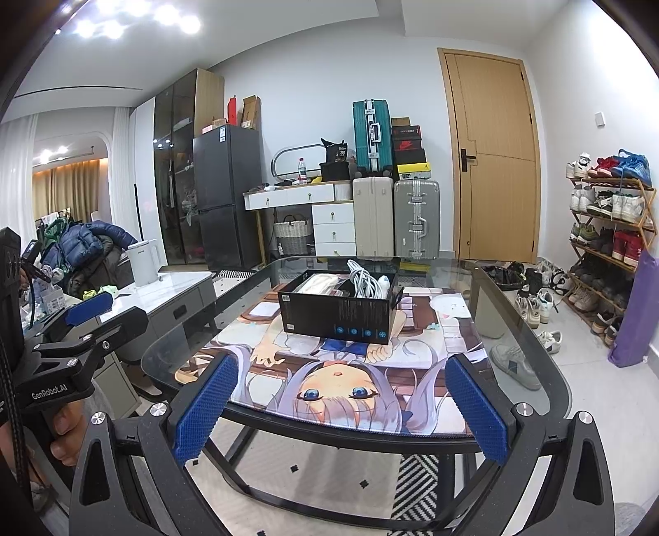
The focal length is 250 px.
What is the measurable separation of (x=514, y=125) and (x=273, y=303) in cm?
259.8

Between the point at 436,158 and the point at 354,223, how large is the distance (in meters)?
1.013

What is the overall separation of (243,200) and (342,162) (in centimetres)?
100.1

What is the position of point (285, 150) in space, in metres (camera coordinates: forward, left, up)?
(2.211, 0.554, 1.330)

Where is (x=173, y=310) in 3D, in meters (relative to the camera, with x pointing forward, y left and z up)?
(0.859, 0.680, -0.101)

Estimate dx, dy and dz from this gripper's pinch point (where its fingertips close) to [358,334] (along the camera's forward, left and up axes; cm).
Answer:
(24.4, -2.5, -3.6)

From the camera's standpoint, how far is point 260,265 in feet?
7.963

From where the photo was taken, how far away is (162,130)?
2002mm

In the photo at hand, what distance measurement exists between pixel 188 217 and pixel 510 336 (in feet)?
9.535

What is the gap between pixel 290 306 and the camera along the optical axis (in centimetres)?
39.4

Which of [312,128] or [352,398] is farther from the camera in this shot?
[312,128]

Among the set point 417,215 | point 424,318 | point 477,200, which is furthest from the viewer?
point 477,200

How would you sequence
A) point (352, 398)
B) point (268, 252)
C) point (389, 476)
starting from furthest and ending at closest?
point (268, 252) > point (389, 476) > point (352, 398)

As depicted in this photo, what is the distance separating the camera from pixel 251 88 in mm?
2072

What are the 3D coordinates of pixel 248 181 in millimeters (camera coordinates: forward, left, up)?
(2212, 910, 1017)

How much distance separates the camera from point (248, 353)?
1.184ft

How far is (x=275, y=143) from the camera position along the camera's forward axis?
2274 millimetres

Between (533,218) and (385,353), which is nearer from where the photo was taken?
(385,353)

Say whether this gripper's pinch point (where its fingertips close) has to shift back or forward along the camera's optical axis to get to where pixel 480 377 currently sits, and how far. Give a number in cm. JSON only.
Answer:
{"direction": "back", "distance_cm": 4.6}

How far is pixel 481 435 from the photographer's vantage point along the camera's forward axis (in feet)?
0.223

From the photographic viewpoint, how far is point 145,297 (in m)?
0.875

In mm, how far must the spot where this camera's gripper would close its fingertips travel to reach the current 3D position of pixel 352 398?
169

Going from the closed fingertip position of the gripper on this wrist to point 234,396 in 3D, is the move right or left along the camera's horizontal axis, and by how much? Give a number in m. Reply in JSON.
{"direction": "left", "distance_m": 0.132}

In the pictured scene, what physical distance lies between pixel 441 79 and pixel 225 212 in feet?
7.939

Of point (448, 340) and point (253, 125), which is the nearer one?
point (448, 340)

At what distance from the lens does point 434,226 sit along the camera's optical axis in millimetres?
1739

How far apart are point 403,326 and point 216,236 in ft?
7.675
